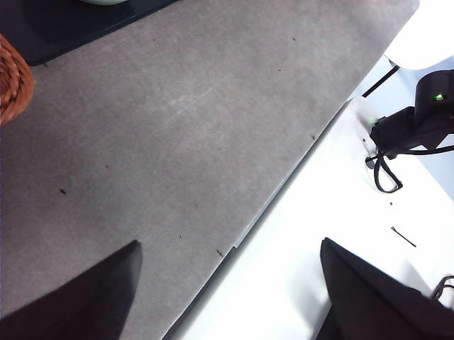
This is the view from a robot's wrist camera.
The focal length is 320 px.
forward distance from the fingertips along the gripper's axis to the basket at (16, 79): 12.8 centimeters
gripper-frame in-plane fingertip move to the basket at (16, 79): 15.1 centimeters to the left, 5.2 centimeters up
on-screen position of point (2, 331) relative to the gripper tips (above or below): below
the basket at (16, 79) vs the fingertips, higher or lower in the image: higher
